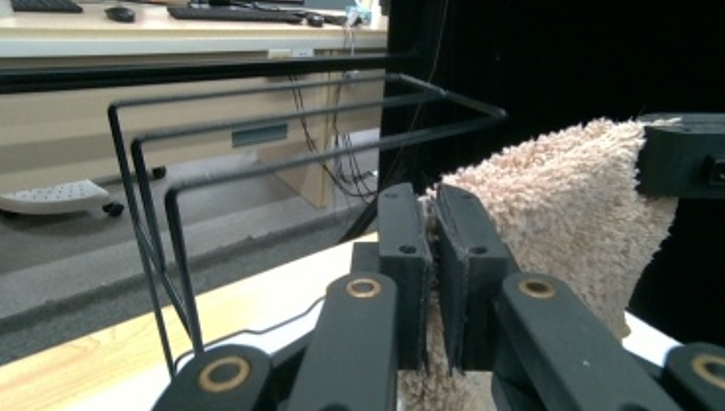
Q1. What is the direct line distance between the tan towel at (564, 205) and the surface at (99, 16)?
A1. 144.9 centimetres.

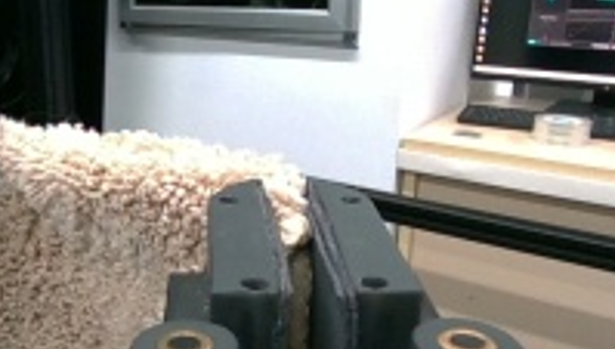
Q2. What is the direct line distance between the surface at (601, 338) and the towel at (81, 270)?
A2. 133.2 centimetres.

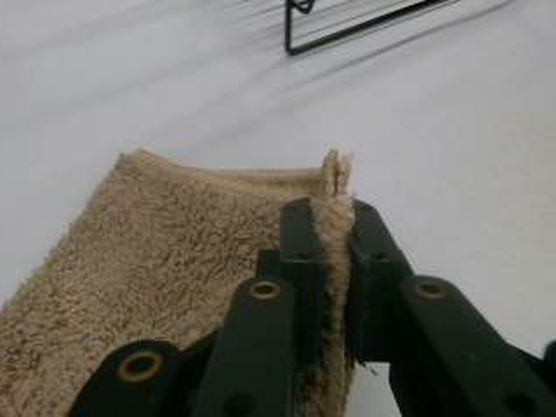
Q3. What is the direct line distance between the tan terry cloth at (171, 261) and the surface at (82, 113)?
A3. 11.6 centimetres.

